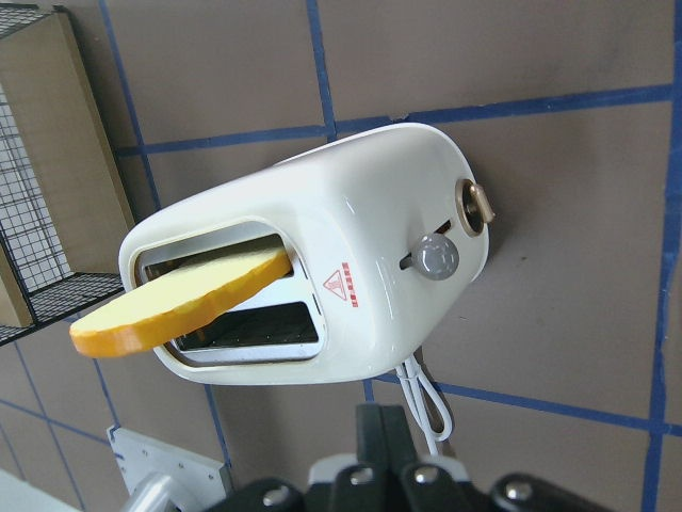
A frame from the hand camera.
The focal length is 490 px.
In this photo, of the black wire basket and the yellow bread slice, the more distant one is the black wire basket.
